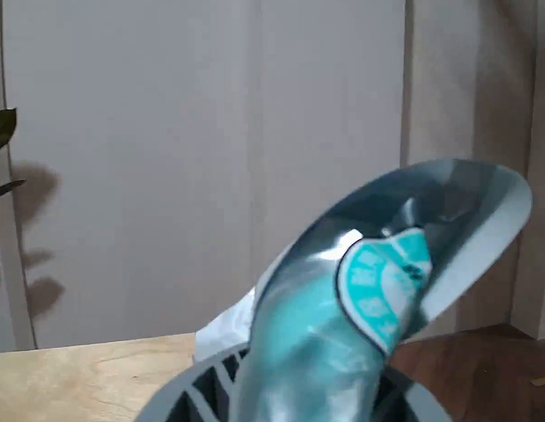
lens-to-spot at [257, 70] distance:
5 ft.
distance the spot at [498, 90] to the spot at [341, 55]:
3 ft.
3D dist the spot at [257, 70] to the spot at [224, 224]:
2 ft.
